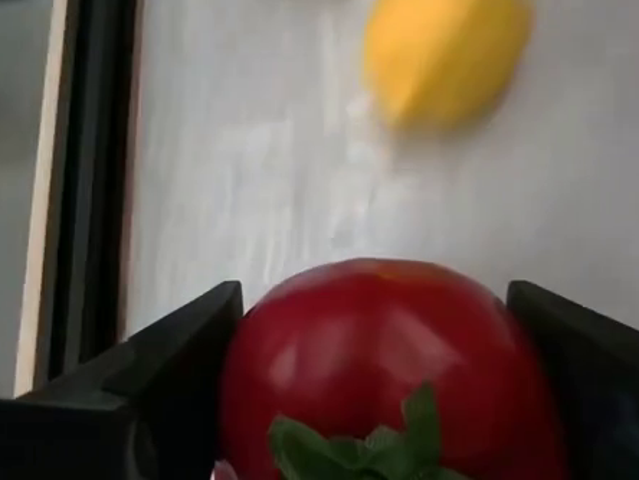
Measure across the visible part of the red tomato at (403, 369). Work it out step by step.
True size ≈ 5.4 cm
Edge pixels: (223, 369), (538, 369)
Size in the image = 538 - 223 = 315 px
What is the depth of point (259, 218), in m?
0.182
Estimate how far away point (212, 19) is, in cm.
20.2
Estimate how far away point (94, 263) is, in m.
0.181
